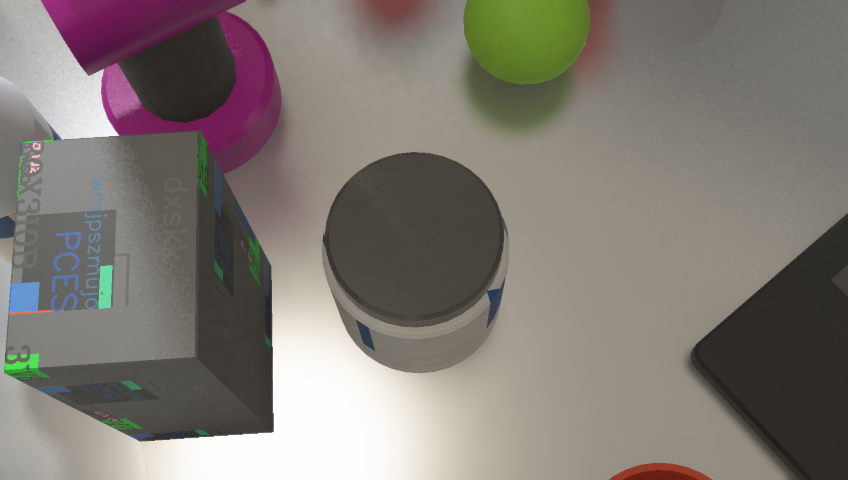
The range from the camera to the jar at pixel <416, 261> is 44 cm.
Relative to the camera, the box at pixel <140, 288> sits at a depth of 36 cm.
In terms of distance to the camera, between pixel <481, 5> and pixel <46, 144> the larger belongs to pixel <481, 5>.
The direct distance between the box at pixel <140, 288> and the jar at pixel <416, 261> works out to 12 cm.
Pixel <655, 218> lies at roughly 55 cm from the camera.
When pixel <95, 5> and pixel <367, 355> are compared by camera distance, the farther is pixel <367, 355>.
